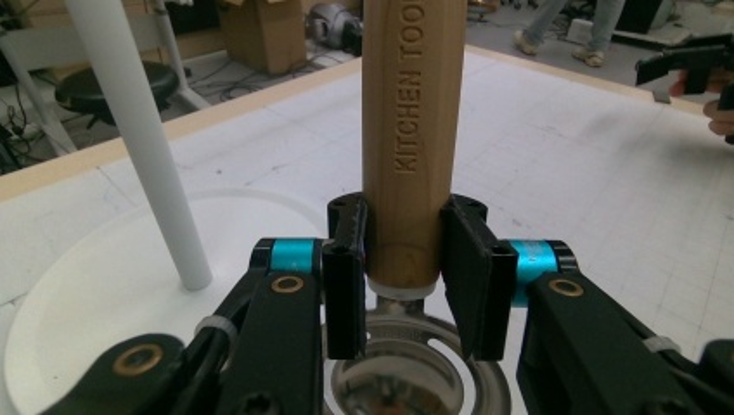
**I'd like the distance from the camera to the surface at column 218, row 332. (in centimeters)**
around 6.4 centimetres

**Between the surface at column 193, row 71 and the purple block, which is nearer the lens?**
no purple block visible

